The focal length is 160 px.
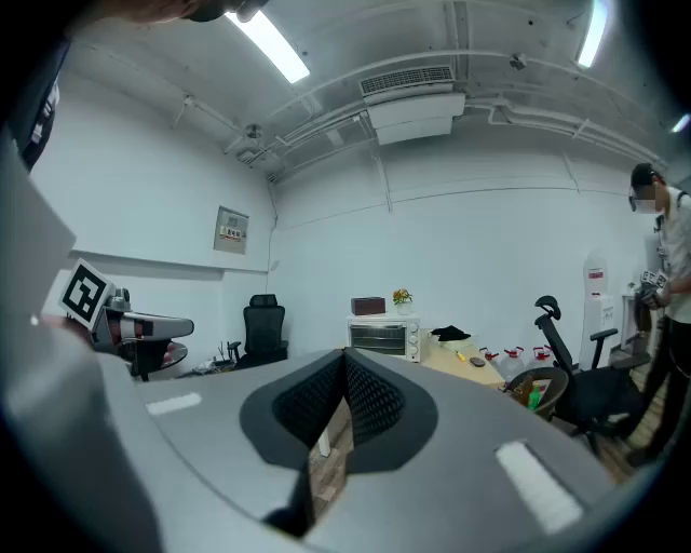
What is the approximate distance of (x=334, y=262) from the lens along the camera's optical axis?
2010 mm

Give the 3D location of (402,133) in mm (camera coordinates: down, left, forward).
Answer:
(-1565, -649, 1477)

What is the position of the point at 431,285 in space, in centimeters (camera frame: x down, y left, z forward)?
(14.8, -86.8, 152.9)

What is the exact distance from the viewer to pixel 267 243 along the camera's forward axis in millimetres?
2361

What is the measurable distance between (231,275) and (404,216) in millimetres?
2230

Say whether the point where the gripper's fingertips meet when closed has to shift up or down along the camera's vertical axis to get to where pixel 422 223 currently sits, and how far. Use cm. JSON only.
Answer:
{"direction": "up", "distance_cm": 56.6}

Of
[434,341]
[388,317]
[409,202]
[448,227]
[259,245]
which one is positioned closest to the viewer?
[388,317]

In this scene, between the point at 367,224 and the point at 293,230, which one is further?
the point at 293,230

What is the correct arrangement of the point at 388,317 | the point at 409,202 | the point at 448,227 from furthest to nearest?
the point at 409,202
the point at 448,227
the point at 388,317

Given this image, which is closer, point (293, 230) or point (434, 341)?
point (434, 341)

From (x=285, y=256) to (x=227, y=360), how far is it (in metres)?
1.579

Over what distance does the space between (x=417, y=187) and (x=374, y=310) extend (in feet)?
4.980

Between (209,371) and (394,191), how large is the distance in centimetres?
290.0

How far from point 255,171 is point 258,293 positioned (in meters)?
1.909

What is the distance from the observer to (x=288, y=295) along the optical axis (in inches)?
89.47

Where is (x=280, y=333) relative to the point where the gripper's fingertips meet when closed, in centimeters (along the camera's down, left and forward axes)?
(71.8, 79.7, 176.6)

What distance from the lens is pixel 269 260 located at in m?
2.374

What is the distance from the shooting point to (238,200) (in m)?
1.932

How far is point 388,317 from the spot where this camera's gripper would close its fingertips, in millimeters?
869

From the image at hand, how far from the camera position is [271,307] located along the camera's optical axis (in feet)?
6.481

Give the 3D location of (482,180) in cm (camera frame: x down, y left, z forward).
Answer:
(-99.4, -151.1, 135.1)

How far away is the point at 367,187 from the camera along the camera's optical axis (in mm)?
1919

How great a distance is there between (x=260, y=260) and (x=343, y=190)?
154.7 centimetres

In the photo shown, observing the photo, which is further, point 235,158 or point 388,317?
point 235,158

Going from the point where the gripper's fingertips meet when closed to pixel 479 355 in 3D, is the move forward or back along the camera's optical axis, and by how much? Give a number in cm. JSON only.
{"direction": "forward", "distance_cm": 61.6}

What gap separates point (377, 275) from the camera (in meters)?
1.771

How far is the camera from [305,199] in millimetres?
2308
